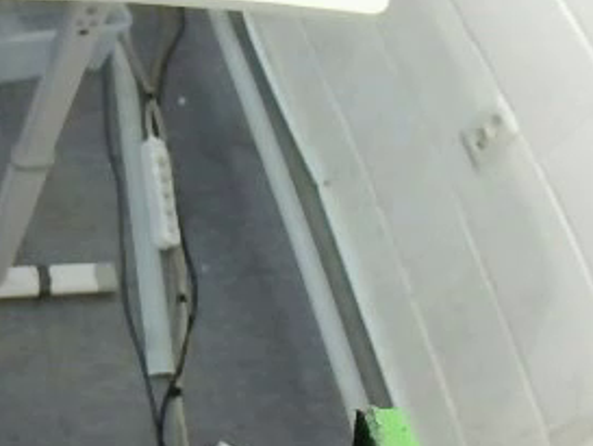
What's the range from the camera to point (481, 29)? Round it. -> 136 centimetres.
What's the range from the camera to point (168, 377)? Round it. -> 148 centimetres.
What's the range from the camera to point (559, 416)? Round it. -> 127 centimetres.
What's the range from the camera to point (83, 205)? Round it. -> 159 centimetres.
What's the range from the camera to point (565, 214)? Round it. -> 124 centimetres.
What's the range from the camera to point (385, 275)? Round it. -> 165 centimetres.
